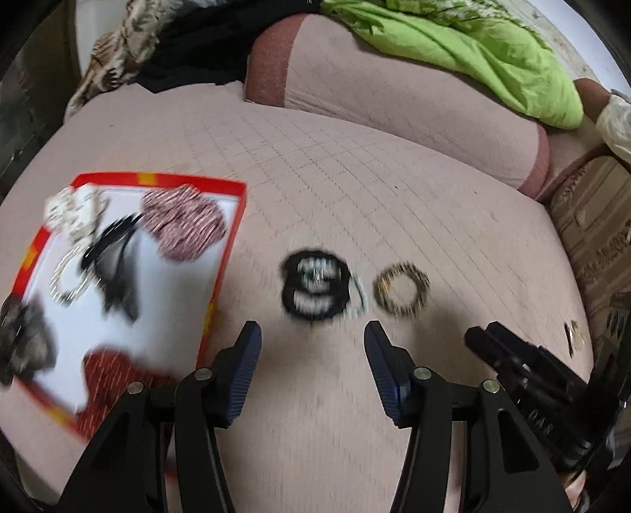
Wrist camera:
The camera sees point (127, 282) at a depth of 17.3 cm.
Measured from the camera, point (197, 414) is 5.7 cm away.
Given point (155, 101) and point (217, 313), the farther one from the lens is point (155, 101).
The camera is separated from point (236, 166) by 27.8 cm.
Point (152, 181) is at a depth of 21.9 cm.
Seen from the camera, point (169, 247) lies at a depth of 17.4 cm.
